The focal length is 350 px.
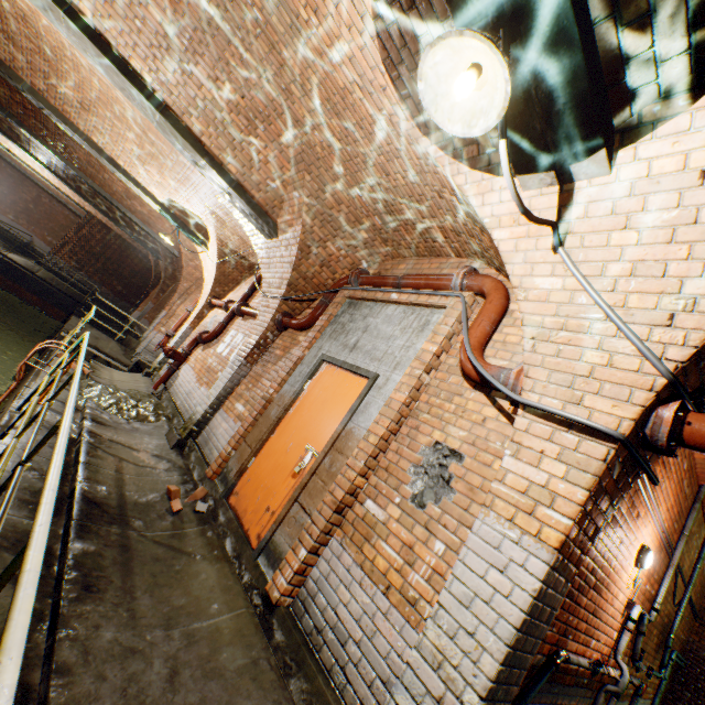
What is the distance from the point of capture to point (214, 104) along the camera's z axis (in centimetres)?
452

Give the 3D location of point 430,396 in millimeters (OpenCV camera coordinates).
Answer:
(750, 420, 3406)

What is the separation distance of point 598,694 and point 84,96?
12.4 metres

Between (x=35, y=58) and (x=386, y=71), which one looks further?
(x=35, y=58)

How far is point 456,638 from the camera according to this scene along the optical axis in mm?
2002

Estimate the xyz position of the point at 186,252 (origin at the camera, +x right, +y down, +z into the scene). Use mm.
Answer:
(-6272, -3772, 13336)

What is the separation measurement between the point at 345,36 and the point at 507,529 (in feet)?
12.5

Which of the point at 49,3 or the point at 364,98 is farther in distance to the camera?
the point at 49,3

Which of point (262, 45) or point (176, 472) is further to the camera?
point (176, 472)

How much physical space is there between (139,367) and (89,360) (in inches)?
44.8

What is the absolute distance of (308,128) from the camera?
13.4ft

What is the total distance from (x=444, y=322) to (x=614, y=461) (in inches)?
76.4

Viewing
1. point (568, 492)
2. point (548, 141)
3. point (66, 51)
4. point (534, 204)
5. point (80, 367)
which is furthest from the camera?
point (66, 51)

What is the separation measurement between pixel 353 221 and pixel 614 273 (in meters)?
3.59

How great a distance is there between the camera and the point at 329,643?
2.62 meters

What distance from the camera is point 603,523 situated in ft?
7.36

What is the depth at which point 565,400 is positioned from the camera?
89.7 inches

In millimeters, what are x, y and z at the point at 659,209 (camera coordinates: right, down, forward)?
(1731, -805, 1989)

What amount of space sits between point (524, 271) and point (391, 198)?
2.20 m

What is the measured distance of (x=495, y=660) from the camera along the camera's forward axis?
1.85 m

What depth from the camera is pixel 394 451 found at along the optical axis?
3.28 meters

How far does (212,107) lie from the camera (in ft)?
15.0

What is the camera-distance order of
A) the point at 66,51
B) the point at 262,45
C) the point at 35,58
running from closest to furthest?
the point at 262,45 → the point at 66,51 → the point at 35,58
